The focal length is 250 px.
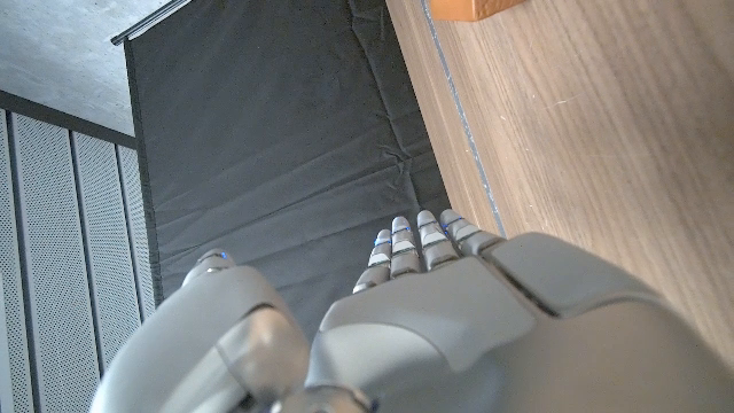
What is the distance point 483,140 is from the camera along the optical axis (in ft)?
1.01

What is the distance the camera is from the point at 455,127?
1.315 ft

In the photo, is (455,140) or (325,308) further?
(325,308)

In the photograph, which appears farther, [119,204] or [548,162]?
[119,204]

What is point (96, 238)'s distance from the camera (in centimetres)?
116.9

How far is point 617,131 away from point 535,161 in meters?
0.08

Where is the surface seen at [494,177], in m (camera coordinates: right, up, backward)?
(0.161, 0.040, -0.308)

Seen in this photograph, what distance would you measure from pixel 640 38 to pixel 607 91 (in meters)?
0.03

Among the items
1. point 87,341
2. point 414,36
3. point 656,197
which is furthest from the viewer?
point 87,341

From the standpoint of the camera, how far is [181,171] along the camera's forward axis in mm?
755

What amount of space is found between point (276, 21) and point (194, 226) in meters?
0.59

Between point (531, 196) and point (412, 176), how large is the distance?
0.39m

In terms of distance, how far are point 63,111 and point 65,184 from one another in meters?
0.31

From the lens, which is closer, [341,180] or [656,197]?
[656,197]

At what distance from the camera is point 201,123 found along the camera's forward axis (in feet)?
2.49

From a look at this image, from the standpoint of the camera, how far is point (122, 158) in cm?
134.3

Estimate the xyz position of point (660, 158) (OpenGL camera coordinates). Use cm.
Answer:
(13.7, 2.3, -11.7)

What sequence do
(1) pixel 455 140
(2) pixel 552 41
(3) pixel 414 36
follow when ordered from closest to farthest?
(2) pixel 552 41 → (1) pixel 455 140 → (3) pixel 414 36

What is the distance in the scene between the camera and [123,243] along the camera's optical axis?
4.133 feet

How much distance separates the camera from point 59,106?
112.2cm

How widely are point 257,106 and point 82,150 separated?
1110 millimetres

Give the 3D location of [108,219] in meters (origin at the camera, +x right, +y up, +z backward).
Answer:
(-1.219, -0.028, -1.229)

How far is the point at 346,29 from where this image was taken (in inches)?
27.28
